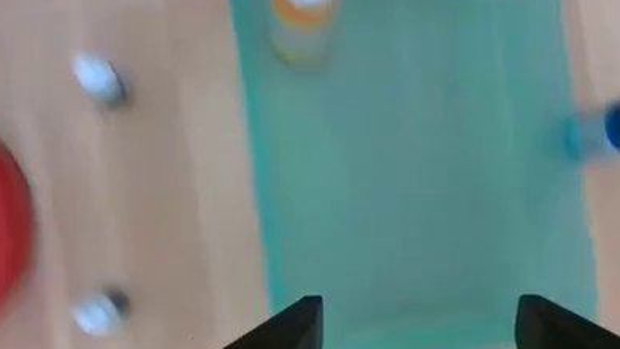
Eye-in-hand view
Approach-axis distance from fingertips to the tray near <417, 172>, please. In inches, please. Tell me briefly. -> Roughly 9.5 in ahead of the tips.
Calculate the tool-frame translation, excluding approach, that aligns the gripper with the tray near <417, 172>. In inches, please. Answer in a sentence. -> Shift 0.7 in right and 1.2 in down.
